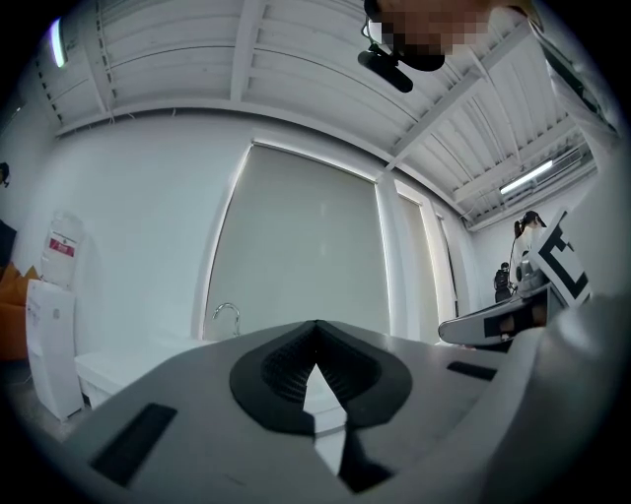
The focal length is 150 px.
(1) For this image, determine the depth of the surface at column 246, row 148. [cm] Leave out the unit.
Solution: 113
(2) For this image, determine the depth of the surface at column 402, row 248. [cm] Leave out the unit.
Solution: 133
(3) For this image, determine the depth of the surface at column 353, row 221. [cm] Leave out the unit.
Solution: 140
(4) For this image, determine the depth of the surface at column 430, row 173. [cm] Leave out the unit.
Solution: 182
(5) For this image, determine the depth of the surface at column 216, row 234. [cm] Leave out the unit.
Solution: 90
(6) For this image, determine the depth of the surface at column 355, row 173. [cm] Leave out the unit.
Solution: 165
